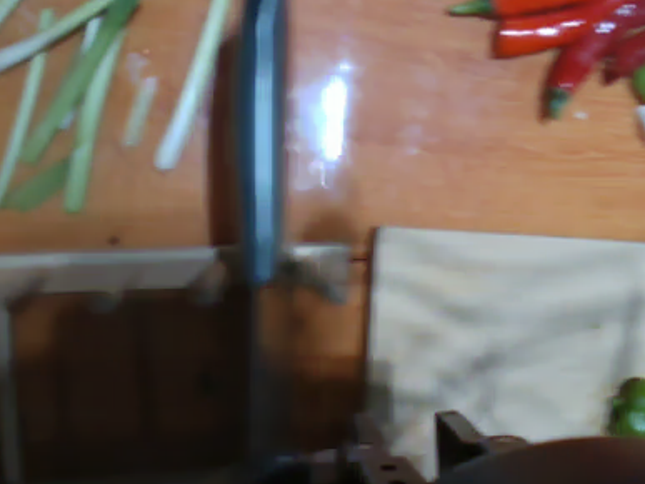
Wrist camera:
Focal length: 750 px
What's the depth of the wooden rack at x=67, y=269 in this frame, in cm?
~36.2 cm
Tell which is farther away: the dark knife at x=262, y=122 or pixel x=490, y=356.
Pixel x=490, y=356
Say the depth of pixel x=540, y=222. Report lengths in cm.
~40.3 cm
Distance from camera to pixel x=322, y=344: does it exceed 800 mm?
No
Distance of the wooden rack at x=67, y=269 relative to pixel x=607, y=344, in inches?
~10.8 in
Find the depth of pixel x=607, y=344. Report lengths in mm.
~394 mm
